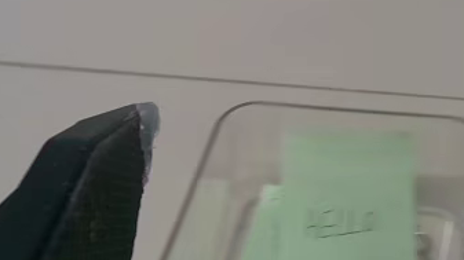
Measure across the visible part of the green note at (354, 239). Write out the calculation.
Real span ≈ 5.2 cm
Edges: (281, 239), (413, 239)
Span in pixels = 413 − 281 = 132 px
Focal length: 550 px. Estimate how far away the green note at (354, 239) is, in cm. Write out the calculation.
Depth = focal length × real span / span in pixels = 550 × 5.2 / 132 = 21.7 cm
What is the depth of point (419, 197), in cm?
22.7
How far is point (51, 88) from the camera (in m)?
0.313
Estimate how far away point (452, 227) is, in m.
0.216
